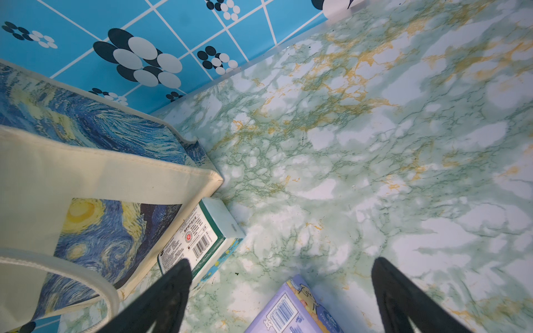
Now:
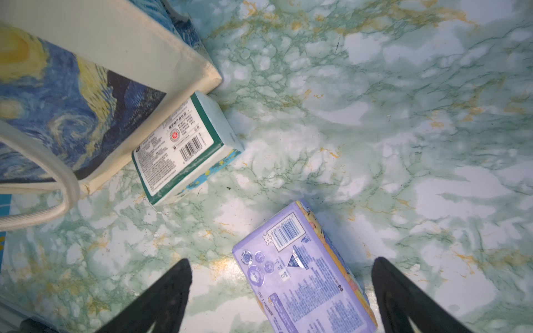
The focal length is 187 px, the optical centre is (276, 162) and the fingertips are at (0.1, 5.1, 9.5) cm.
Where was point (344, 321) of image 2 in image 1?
out of view
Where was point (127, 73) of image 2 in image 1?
[153, 201]
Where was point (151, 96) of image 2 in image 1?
[171, 210]
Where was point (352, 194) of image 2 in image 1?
[340, 262]
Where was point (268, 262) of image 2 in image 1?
out of view
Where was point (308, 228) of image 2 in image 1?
[299, 307]
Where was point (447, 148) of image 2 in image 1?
[408, 205]
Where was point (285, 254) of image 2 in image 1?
out of view
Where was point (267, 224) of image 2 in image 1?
[265, 308]
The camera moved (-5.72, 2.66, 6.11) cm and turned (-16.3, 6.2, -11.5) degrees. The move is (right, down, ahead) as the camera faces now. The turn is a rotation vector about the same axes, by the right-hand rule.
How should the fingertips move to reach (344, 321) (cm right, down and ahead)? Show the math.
Same point in image 1: out of view, so can't triangulate
Depth by eye ~ 18.2 cm
Right of the camera ~ 6.6 cm
Down from the camera ~ 14.5 cm
From the fingertips = (right, down, depth) - fingertips = (6.6, 14.5, 18.2) - (0.1, 5.1, 9.5) = (6.5, 9.4, 8.7) cm
If I closed now, would that point be between the fingertips? no
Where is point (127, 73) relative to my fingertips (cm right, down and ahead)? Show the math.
Same point in image 1: (153, 201)
Lens distortion: small, but non-square pixels can throw off triangulation
Depth by eye ~ 21.0 cm
Right of the camera ~ -17.0 cm
Down from the camera ~ -9.5 cm
From the fingertips = (right, down, depth) - fingertips = (-17.0, -9.5, 21.0) - (0.1, 5.1, 9.5) = (-17.1, -14.6, 11.5) cm
If I closed now, would that point be between the fingertips? no
